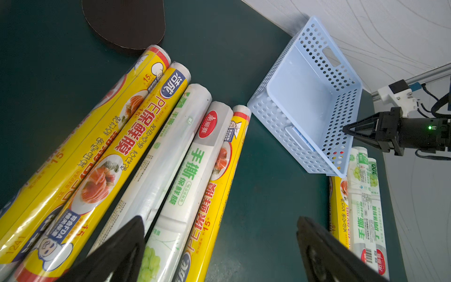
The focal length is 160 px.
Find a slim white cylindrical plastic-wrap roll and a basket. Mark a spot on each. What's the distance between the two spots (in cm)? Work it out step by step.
Slim white cylindrical plastic-wrap roll: at (144, 194), depth ≈ 19.6 cm
Basket: at (304, 102), depth ≈ 46.3 cm
Difference across the image ≈ 37.1 cm
Depth difference = 46.3 − 19.6 = 26.7 cm
Straight-line distance = √(difference across the image² + depth difference²) = √(37.1² + 26.7²) = 45.7 cm
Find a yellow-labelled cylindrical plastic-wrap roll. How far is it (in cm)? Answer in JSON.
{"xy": [52, 256], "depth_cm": 15.6}
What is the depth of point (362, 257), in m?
0.364
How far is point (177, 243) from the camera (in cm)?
20.3
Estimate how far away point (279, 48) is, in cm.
47.3
